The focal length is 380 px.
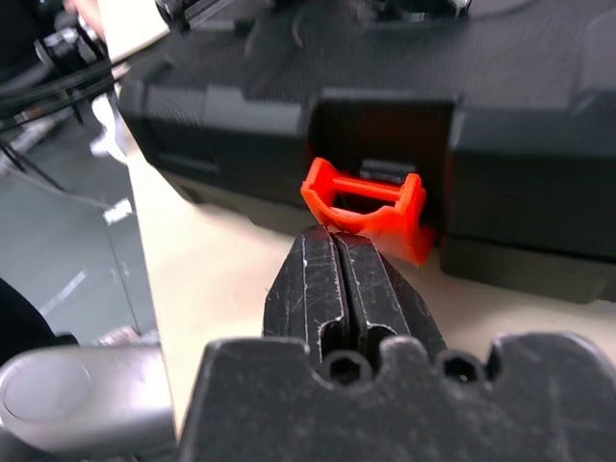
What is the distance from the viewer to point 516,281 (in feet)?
0.35

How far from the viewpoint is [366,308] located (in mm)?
62

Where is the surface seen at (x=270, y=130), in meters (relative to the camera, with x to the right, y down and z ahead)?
(-0.009, -0.026, 0.100)

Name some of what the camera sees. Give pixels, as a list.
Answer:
- small orange latch (370, 207)

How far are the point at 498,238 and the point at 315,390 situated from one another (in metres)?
0.07

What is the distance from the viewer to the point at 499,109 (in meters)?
0.08

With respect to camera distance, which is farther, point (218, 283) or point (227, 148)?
point (218, 283)

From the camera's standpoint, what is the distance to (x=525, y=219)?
0.282ft

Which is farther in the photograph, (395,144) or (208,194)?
(208,194)

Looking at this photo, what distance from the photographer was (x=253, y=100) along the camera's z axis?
105 mm

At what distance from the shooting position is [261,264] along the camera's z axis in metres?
0.15

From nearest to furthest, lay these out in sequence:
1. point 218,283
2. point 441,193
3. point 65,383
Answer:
1. point 441,193
2. point 218,283
3. point 65,383

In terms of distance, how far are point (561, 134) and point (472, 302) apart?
58mm

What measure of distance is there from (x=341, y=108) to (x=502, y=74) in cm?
3.7

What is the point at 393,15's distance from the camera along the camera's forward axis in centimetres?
11.1

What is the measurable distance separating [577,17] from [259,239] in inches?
4.78

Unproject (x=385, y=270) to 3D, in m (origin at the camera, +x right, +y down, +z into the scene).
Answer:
(0.015, 0.008, 0.073)

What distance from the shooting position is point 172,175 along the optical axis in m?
0.15
